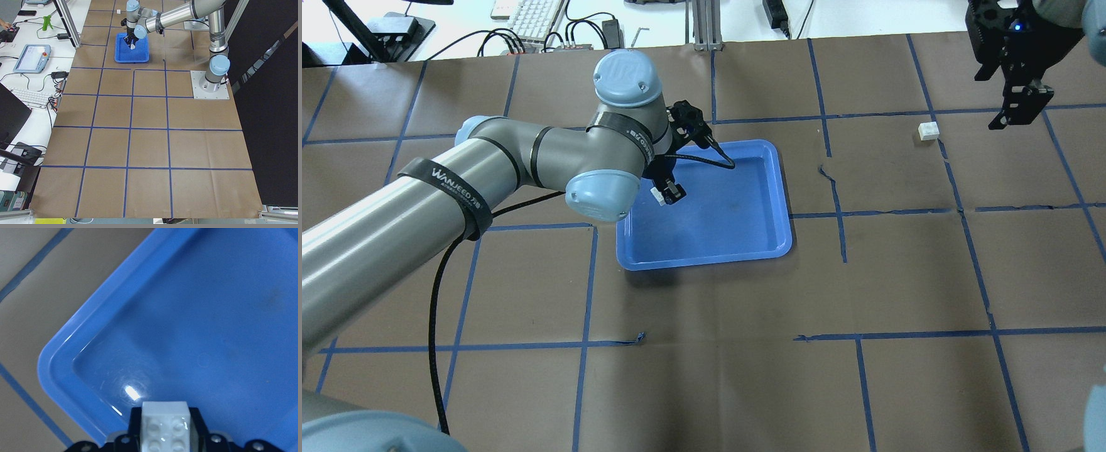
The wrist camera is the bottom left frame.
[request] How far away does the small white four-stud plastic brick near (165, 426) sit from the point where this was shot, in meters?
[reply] 0.141 meters or so.
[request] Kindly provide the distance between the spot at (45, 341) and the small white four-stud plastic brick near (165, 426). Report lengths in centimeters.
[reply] Roughly 16.9 centimeters.
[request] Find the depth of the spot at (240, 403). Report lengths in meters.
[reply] The depth is 0.231 meters.
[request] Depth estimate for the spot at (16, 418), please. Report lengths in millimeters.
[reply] Maybe 251 millimeters.
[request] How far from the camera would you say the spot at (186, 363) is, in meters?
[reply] That's 0.230 meters.
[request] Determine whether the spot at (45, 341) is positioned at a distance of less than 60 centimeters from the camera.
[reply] yes
